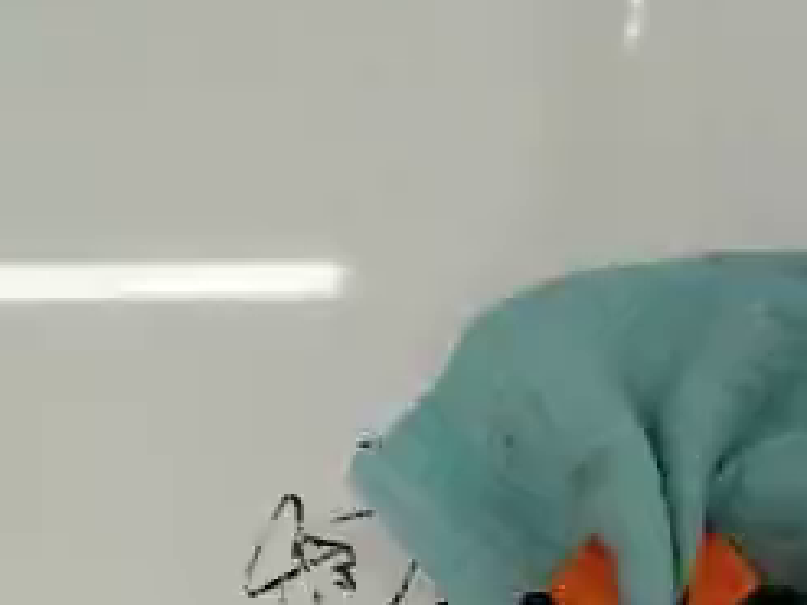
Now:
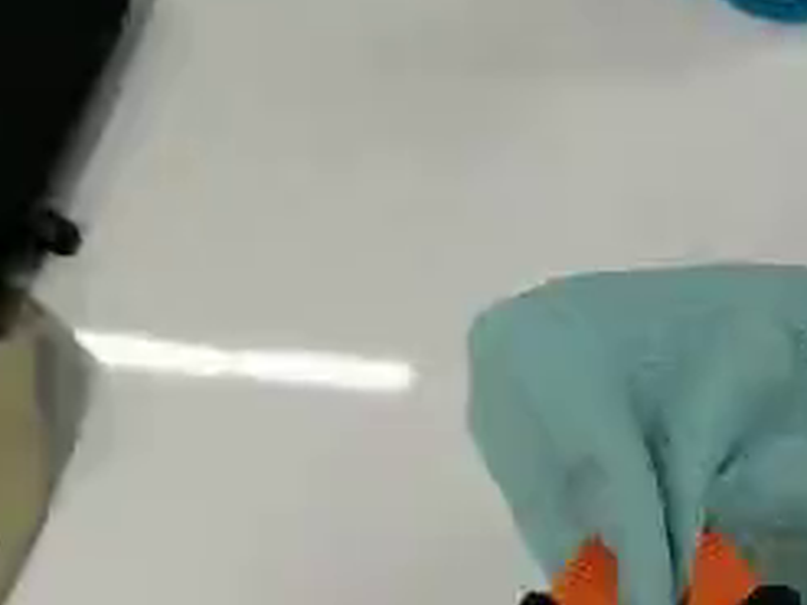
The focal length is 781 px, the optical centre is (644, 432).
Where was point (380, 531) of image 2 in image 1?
[83, 260]
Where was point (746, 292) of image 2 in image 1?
moved
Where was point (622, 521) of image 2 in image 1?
moved
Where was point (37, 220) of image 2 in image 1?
out of view
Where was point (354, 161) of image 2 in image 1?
out of view
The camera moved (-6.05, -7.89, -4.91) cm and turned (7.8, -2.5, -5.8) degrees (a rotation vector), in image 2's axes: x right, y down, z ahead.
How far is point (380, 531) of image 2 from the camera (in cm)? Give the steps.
Match in image 1: (83, 260)
Lens distortion: small
With the camera's turn undone = (83, 260) rotated by (-7.8, 2.5, 5.8) degrees = (160, 321)
Parallax in x = 160 - 380 = -220 px
Pixels from centre = 160 - 644 = -484 px
Depth = (focal length · move right - pixels from centre · move ahead) / parallax = (781 · (-6.05) - (-484) · (-4.91)) / (-220) = (-4725.05 - 2376.44) / (-220) = -7101.49 / (-220) = 32.3 cm
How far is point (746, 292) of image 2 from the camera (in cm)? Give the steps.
Match in image 1: it moved, so can't triangulate
Depth by eye ≈ 16.6 cm
